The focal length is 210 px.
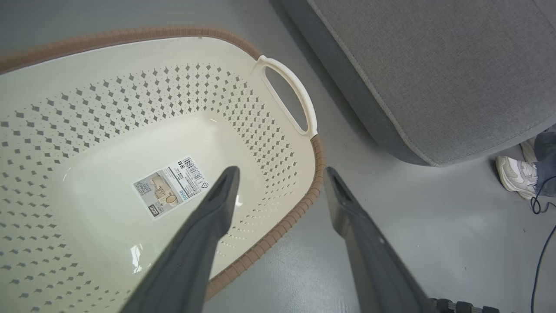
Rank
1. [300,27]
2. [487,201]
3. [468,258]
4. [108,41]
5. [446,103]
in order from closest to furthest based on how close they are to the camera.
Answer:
1. [108,41]
2. [446,103]
3. [300,27]
4. [468,258]
5. [487,201]

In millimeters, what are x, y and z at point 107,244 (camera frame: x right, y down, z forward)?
(-218, 96, 254)

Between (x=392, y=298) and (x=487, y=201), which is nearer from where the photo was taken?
(x=392, y=298)

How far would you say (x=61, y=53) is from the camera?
0.169 meters

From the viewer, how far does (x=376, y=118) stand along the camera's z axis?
403mm

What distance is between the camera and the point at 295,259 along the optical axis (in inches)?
13.98

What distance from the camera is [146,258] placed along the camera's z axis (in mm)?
268

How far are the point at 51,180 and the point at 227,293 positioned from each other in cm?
26.6

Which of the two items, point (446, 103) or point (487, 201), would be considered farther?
point (487, 201)

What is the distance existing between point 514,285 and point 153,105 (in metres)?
1.008

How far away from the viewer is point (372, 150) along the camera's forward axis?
0.511 meters

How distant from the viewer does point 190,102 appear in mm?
319

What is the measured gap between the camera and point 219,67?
0.909 ft

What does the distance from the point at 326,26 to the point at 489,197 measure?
0.750 metres

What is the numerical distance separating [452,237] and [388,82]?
0.452 meters

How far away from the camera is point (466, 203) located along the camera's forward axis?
23.66 inches

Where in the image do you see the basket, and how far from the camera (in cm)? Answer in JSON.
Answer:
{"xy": [278, 144], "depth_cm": 29.6}

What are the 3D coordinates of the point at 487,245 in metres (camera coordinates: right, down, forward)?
(0.584, 0.222, 0.578)
